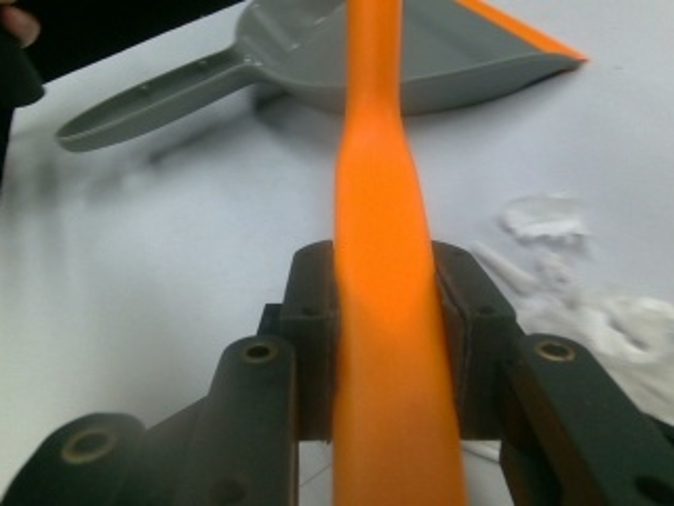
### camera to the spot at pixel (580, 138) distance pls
19.7 cm.

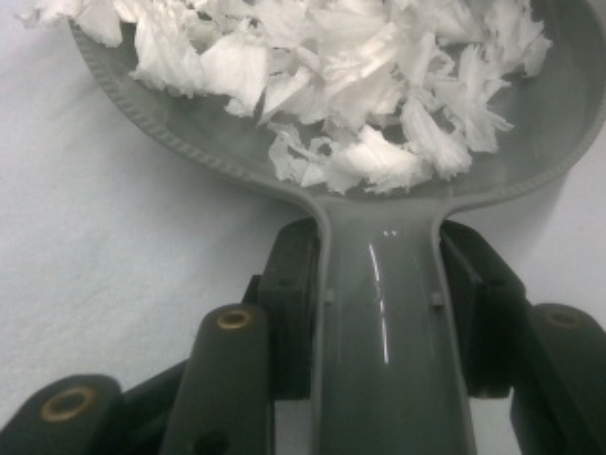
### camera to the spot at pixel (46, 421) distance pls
5.0 cm.

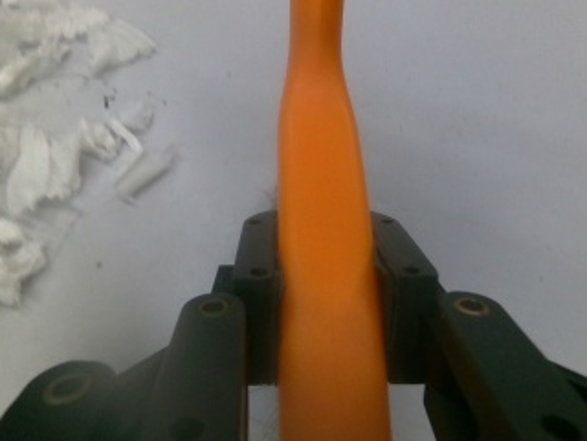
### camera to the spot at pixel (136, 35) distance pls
21.3 cm.

